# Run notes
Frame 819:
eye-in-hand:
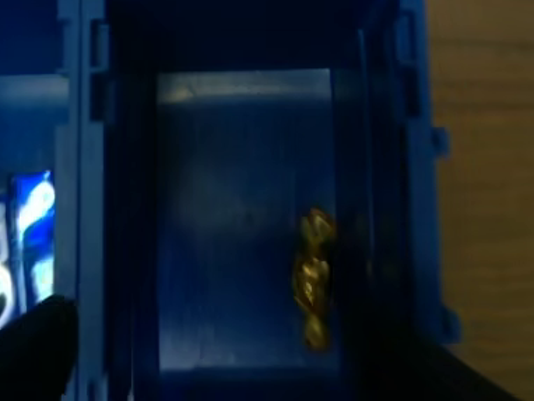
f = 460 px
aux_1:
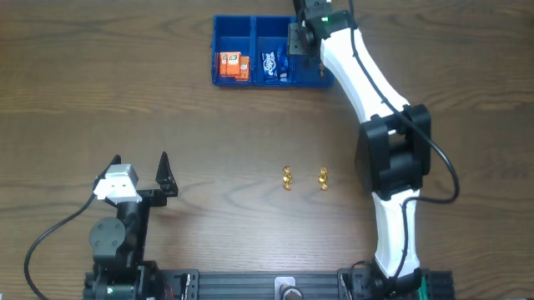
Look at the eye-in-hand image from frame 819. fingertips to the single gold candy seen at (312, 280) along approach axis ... 7.0 cm
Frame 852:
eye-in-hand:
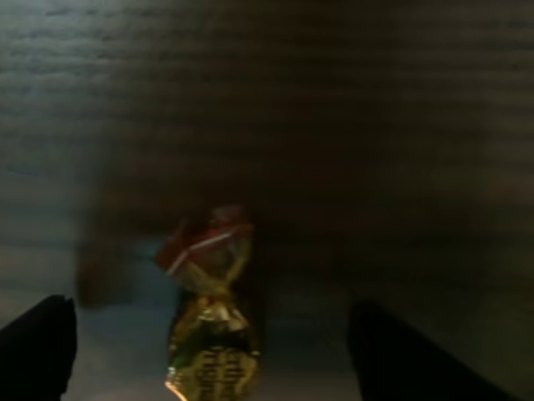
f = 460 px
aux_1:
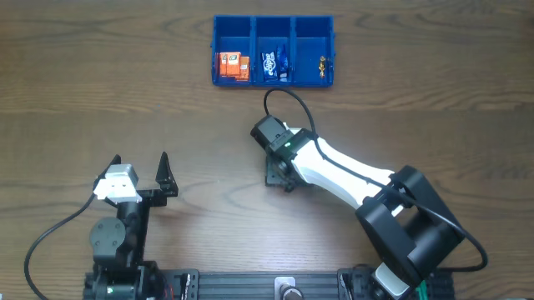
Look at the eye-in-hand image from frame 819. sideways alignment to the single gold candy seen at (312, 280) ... 3.7 cm right
